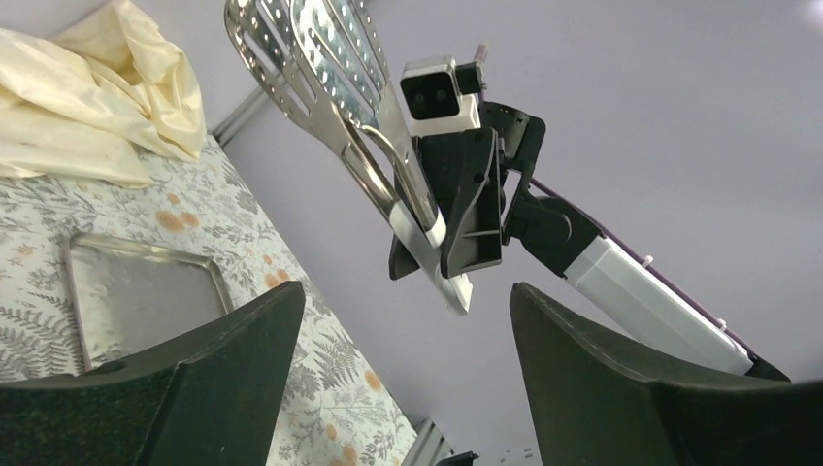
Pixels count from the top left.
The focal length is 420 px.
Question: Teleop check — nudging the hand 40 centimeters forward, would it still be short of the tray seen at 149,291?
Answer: no

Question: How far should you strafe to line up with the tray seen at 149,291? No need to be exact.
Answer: 30 centimeters to the left or so.

